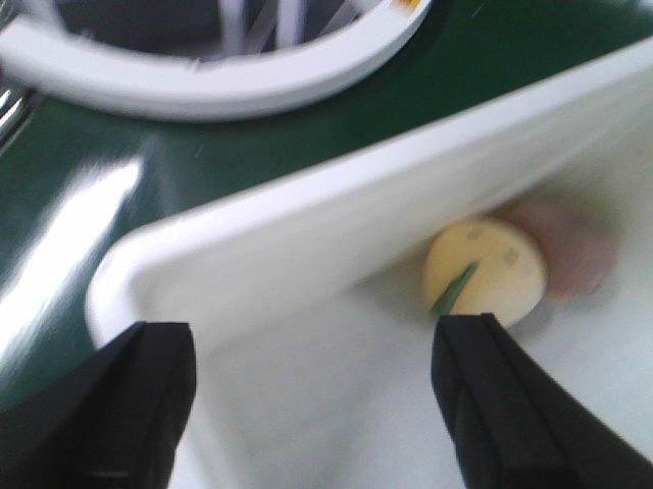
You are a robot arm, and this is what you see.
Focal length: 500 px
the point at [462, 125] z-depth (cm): 24
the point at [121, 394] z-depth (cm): 9
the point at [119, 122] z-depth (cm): 46
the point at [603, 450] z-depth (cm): 7
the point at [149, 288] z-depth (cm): 20
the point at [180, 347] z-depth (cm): 10
